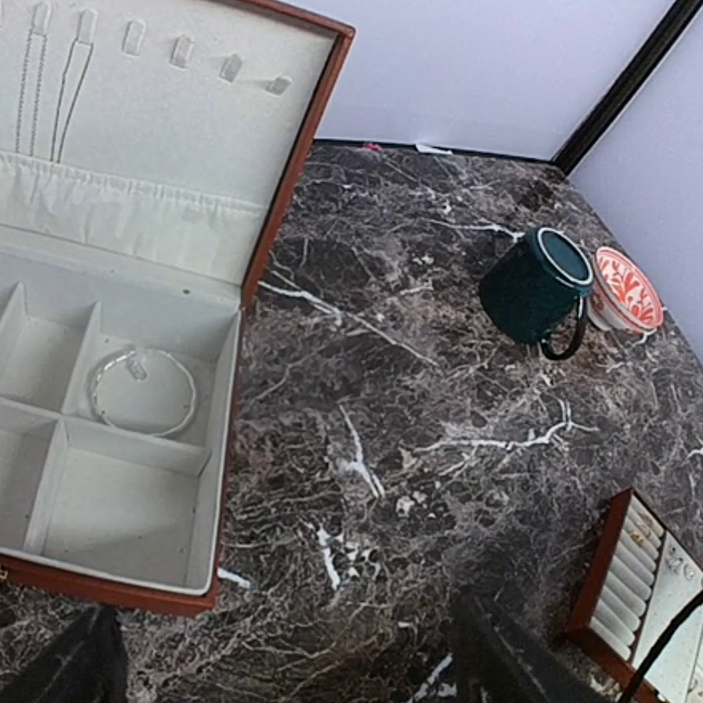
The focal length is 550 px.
[request] With respect to the wooden box at (13,412), does the dark green mug appear down or up in the frame?
[A] up
[B] down
[reply] A
[request] quick one: does the dark green mug move right or left to get to the wooden box at (13,412)?
[A] right
[B] left
[reply] B
[request] To be at the dark green mug, must the wooden box at (13,412) go farther from the camera or closer to it?
[A] farther
[B] closer
[reply] A
